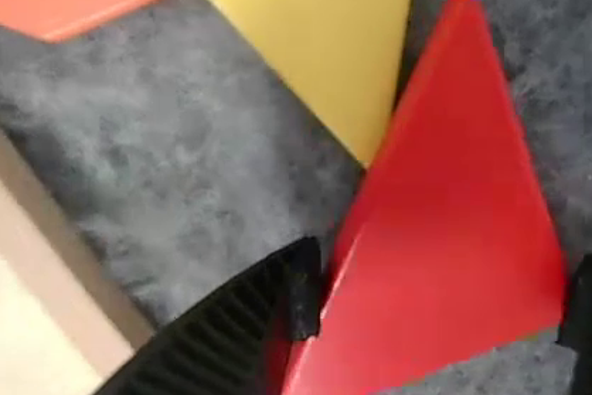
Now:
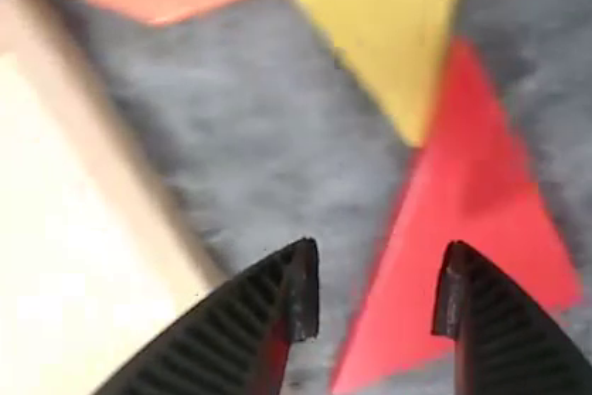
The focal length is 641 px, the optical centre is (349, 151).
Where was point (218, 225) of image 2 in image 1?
[147, 274]
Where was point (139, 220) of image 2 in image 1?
[43, 278]
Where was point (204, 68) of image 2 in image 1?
[114, 88]
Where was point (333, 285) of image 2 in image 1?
hidden
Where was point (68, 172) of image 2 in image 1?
out of view
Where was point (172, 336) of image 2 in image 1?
on the gripper
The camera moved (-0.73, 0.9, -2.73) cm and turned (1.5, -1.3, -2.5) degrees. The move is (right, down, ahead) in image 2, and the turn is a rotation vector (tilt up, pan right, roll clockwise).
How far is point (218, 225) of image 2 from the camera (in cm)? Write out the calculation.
Match in image 1: (147, 274)
Lens distortion: small
Corrected for the turn = (147, 274) rotated by (-1.5, 1.3, 2.5) degrees = (156, 282)
Disparity in x = 156 - 218 = -62 px
Pixels from centre = 156 - 349 = -193 px
Depth = (focal length · move right - pixels from centre · move ahead) / disparity = (641 · (-0.73) - (-193) · (-2.73)) / (-62) = (-467.93 - 526.89) / (-62) = -994.82 / (-62) = 16.0 cm
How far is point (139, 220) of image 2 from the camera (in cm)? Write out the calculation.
Match in image 1: (43, 278)
Lens distortion: small
Corrected for the turn = (43, 278) rotated by (-1.5, 1.3, 2.5) degrees = (54, 281)
Disparity in x = 54 - 139 = -85 px
Pixels from centre = 54 - 349 = -295 px
Depth = (focal length · move right - pixels from centre · move ahead) / disparity = (641 · (-0.73) - (-295) · (-2.73)) / (-85) = (-467.93 - 805.35) / (-85) = -1273.28 / (-85) = 15.0 cm
